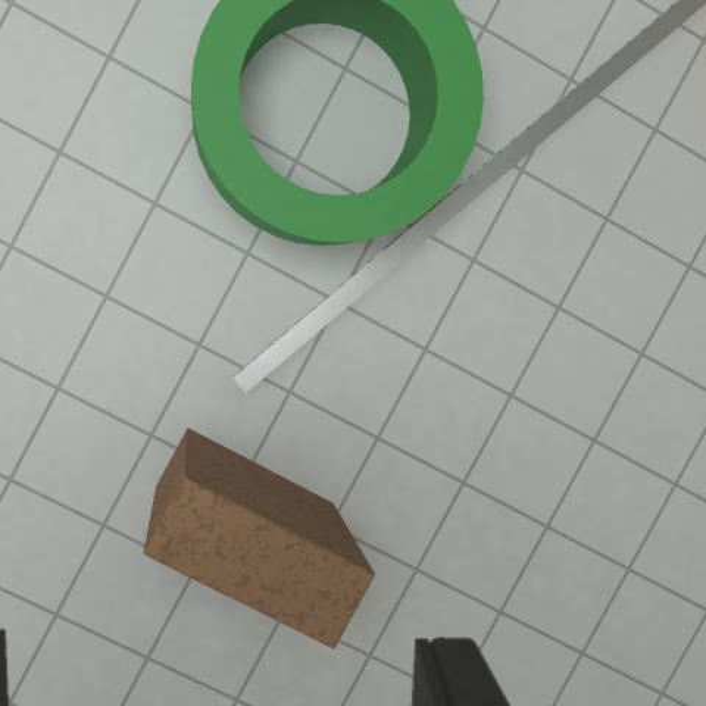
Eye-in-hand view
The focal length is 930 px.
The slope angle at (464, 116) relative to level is 0°.
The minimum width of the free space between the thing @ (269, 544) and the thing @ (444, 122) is 0.091 m.
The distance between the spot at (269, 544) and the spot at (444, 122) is 0.172 m.
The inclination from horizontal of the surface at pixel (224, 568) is 0°.
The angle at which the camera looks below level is 79°.
